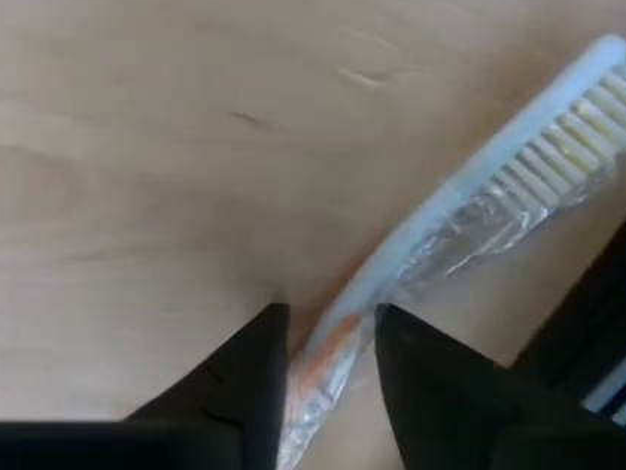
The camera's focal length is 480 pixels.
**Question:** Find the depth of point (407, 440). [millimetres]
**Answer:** 85 mm

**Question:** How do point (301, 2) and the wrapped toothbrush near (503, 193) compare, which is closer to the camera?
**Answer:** point (301, 2)

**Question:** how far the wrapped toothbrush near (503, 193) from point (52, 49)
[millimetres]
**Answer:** 78 mm

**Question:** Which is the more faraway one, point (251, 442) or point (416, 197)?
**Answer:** point (416, 197)

